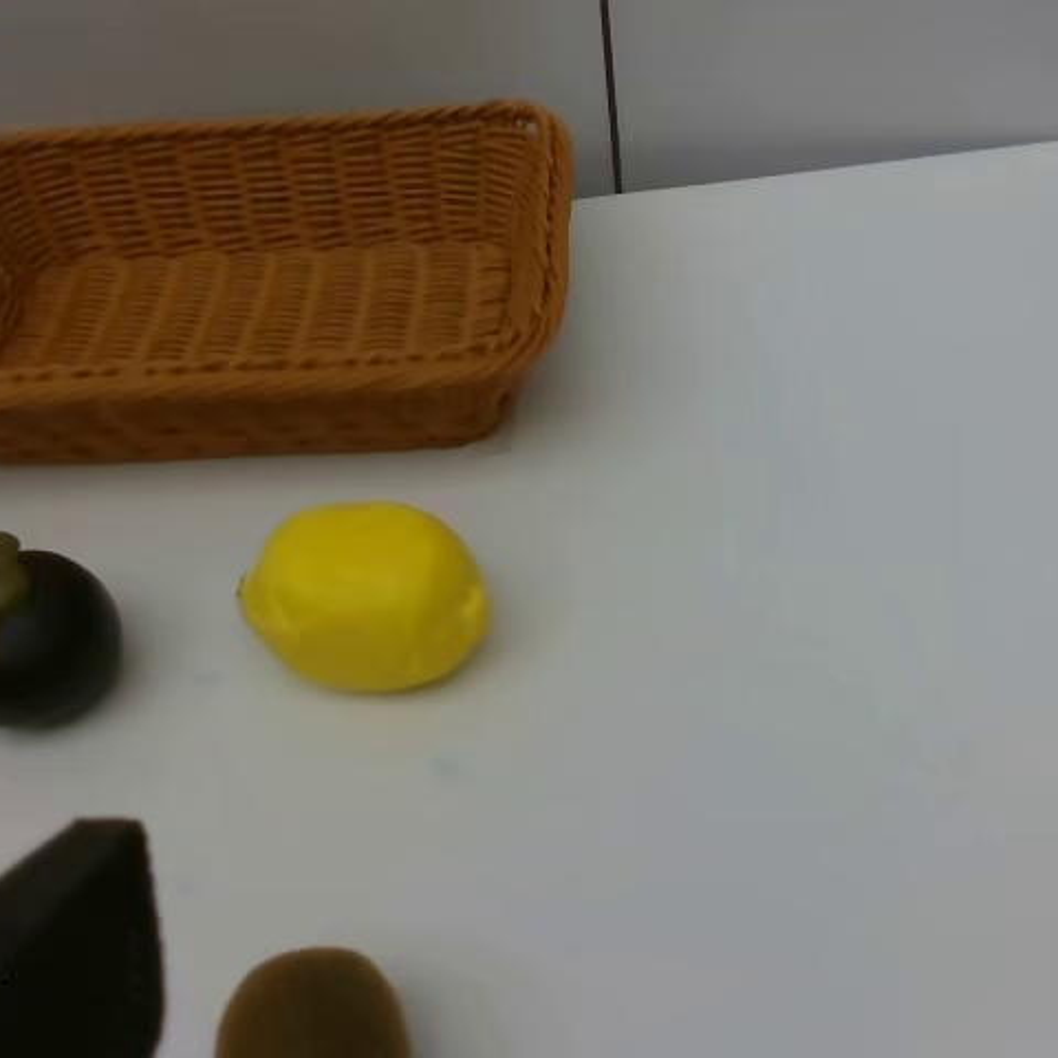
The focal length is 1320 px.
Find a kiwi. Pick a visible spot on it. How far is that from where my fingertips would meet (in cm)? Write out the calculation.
Where the fingertips would meet: pixel (629, 878), depth ≈ 12.0 cm
Kiwi: pixel (316, 1006), depth ≈ 34.6 cm
Ahead = object depth − fingertip depth = 34.6 − 12.0 = 22.6 cm
Right of the fingertips ≈ -7.2 cm
Down from the fingertips ≈ 9.0 cm
Straight-line distance = √(ahead² + right² + down²) = √(22.6² + (-7.2)² + 9.0²) = 25.4 cm
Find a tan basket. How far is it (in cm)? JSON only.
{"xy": [230, 422], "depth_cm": 52.3}
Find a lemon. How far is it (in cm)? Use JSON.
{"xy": [364, 598], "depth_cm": 43.5}
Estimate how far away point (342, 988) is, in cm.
35.3
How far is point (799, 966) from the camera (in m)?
0.392
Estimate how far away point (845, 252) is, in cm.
61.9
